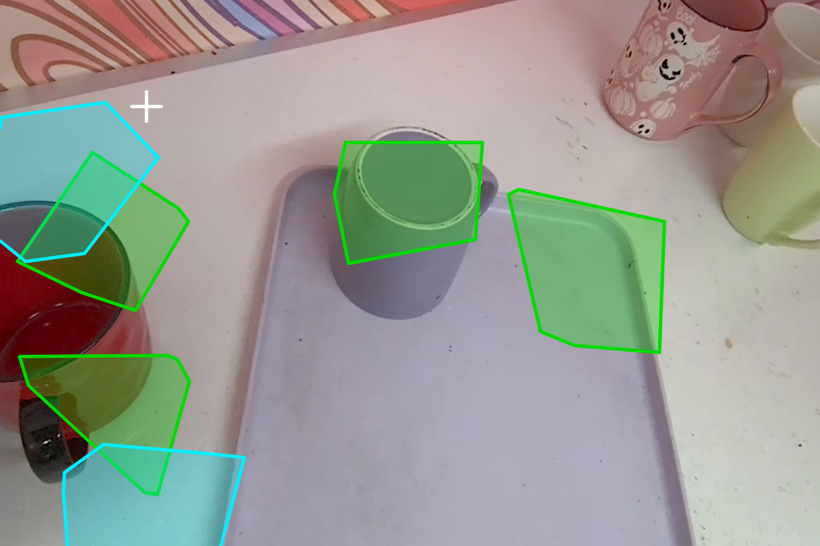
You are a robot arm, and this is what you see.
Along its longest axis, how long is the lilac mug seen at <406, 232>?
115mm

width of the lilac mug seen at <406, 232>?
78mm

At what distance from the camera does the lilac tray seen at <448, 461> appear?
354mm

